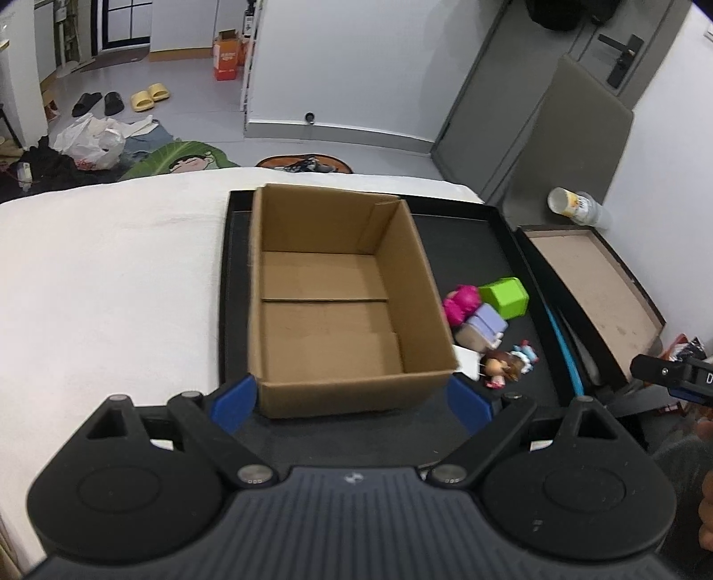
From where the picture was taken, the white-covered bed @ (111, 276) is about 31.3 cm away.
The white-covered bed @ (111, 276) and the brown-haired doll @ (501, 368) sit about 46.1 cm from each other.
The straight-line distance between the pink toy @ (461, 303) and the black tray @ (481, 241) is 17.1 cm.
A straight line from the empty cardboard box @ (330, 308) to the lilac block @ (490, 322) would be 18.2 cm long.
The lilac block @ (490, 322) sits 35.7 cm from the camera.
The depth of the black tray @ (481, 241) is 49.5 cm.
